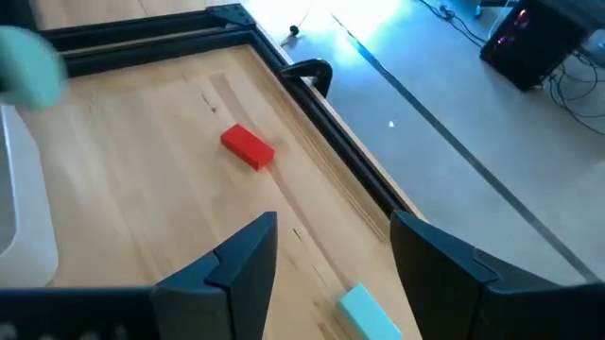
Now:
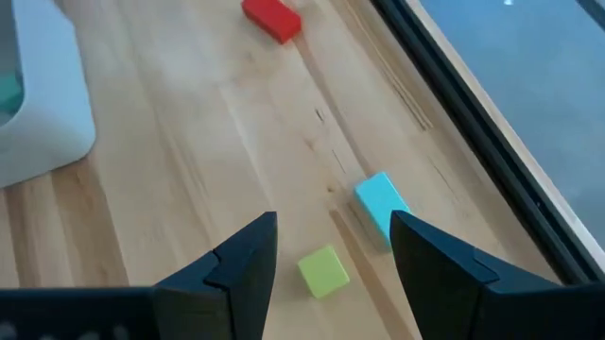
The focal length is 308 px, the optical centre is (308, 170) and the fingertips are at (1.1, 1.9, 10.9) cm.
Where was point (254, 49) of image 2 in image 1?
[233, 174]
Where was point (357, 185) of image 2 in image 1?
[340, 297]
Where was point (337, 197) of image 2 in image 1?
[322, 310]
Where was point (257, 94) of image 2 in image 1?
[239, 216]
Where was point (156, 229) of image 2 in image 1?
out of view
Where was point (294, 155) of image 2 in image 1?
[279, 272]
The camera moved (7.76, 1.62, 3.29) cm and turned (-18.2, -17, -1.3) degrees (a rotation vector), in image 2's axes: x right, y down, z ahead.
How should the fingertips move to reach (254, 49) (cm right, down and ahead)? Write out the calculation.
In image 1: (233, 174)
Lens distortion: small
Without the rotation = (233, 174) rotated by (18.2, 17, 1.3) degrees = (326, 73)
Disparity in x = 326 - 254 = 72 px
Pixels from centre = 326 - 308 = 18 px
Depth = (focal length · move right - pixels from centre · move ahead) / disparity = (308 · 7.76 - 18 · 3.29) / 72 = (2390.08 - 59.22) / 72 = 2330.86 / 72 = 32.4 cm
Right of the camera = (x - centre x) · depth / focal length = (254 - 308) · 32.4 / 308 = -5.7 cm
Down from the camera = (y - centre y) · depth / focal length = (49 - 170) · 32.4 / 308 = -12.7 cm
From the fingertips = (right, down, depth) - fingertips = (-5.7, -12.7, 32.4) - (1.1, 1.9, 10.9) = (-6.8, -14.6, 21.5) cm
Between the fingers? no
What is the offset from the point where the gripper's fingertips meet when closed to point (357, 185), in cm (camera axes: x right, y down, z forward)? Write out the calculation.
In image 1: (340, 297)
Lens distortion: small
Without the rotation = (340, 297) rotated by (18.2, 17, 1.3) degrees = (431, 199)
Disparity in x = 431 - 357 = 74 px
Pixels from centre = 431 - 308 = 123 px
Depth = (focal length · move right - pixels from centre · move ahead) / disparity = (308 · 7.76 - 123 · 3.29) / 74 = (2390.08 - 404.67) / 74 = 1985.41 / 74 = 26.8 cm
Right of the camera = (x - centre x) · depth / focal length = (357 - 308) · 26.8 / 308 = 4.3 cm
Down from the camera = (y - centre y) · depth / focal length = (185 - 170) · 26.8 / 308 = 1.3 cm
From the fingertips = (right, down, depth) - fingertips = (4.3, 1.3, 26.8) - (1.1, 1.9, 10.9) = (3.2, -0.6, 15.9) cm
Between the fingers? no
